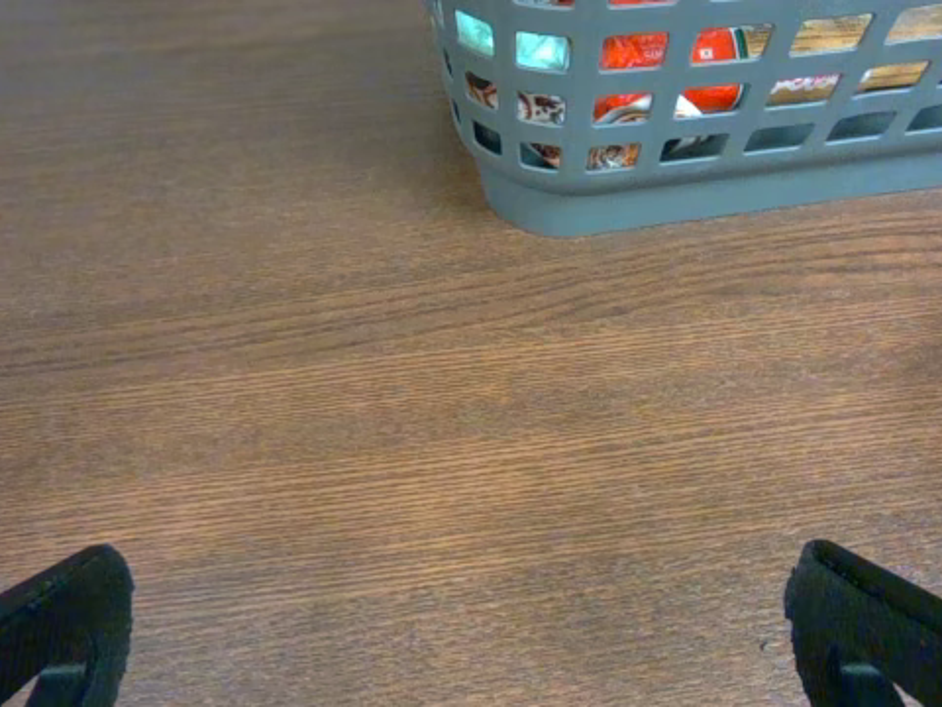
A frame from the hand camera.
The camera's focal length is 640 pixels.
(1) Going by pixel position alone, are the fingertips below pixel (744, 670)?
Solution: No.
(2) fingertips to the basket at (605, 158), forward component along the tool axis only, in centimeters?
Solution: 19.4 centimeters.
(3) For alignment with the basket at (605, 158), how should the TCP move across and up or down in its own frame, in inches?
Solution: 2.0 inches right and 1.2 inches up.
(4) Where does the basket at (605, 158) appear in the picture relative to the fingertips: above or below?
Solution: Above.
